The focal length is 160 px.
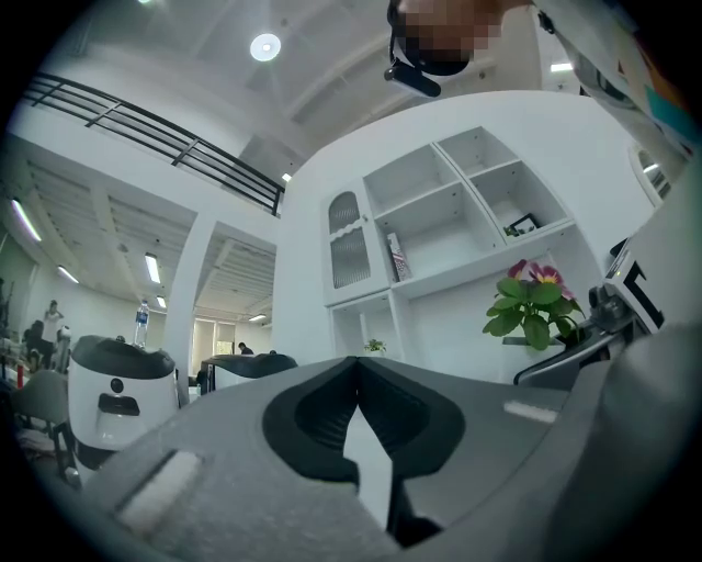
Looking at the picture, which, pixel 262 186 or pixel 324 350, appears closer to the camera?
pixel 324 350

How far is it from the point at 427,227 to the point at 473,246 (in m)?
0.237

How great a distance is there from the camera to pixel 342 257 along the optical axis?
70.6cm

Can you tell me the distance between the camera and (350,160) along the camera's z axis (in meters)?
1.458

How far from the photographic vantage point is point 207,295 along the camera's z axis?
11.081 feet

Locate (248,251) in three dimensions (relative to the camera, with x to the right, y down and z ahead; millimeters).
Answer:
(-1602, -409, 2258)

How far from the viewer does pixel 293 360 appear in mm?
976

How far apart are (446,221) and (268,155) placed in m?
4.660

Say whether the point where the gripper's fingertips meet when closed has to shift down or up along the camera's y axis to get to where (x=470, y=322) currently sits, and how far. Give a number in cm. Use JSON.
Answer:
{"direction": "down", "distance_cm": 12.8}

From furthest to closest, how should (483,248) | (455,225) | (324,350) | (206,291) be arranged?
(206,291), (324,350), (455,225), (483,248)

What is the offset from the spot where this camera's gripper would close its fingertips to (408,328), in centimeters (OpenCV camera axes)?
(19.7, 13.4, 47.9)

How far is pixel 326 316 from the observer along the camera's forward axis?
1102 mm

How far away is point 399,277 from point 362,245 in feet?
0.645

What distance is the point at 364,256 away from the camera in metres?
0.644

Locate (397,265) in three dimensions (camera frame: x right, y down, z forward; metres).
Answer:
(0.174, -0.054, 0.644)

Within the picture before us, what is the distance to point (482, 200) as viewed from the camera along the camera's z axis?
453mm

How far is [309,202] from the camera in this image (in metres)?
1.682

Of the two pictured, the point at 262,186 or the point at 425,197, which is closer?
the point at 425,197

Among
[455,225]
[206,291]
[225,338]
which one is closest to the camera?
[455,225]

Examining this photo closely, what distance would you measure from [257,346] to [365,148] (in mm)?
6125

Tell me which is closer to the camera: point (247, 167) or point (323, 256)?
point (323, 256)

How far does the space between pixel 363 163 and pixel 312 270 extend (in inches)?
42.12

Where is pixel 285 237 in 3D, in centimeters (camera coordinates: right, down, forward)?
(-79.0, -47.8, 181.4)

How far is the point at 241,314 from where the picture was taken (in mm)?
4791

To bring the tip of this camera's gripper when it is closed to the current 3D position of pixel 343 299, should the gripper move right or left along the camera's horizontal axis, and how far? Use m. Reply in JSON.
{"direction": "left", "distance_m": 0.047}

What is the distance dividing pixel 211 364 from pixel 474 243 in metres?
1.529

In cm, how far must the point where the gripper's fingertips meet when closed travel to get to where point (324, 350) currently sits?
104.6
